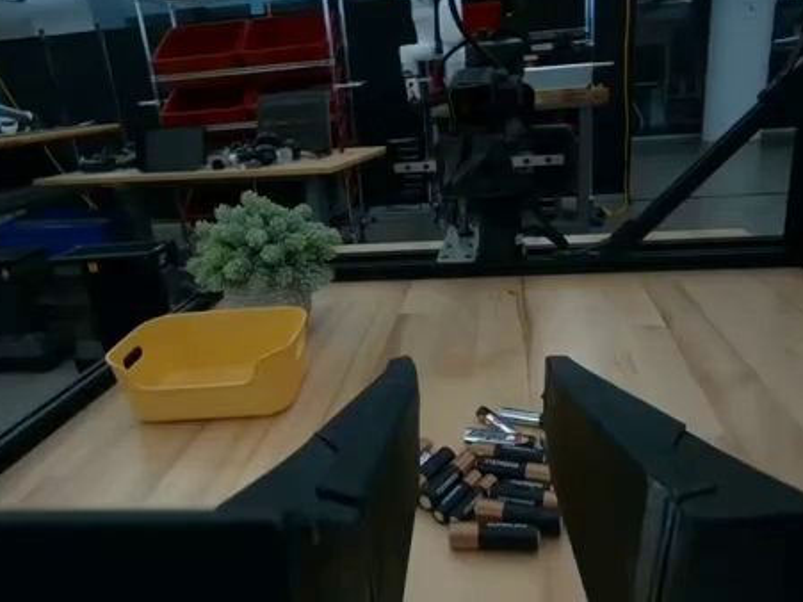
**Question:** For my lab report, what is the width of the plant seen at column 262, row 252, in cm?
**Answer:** It measures about 14.1 centimetres.

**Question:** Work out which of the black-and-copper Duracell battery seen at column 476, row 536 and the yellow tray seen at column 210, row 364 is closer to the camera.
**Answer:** The black-and-copper Duracell battery sits closer.

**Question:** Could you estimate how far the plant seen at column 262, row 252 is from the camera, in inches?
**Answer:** About 22.3 inches from the camera.

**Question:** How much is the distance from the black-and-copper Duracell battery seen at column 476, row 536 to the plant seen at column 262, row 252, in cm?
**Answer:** The distance is about 35.5 centimetres.

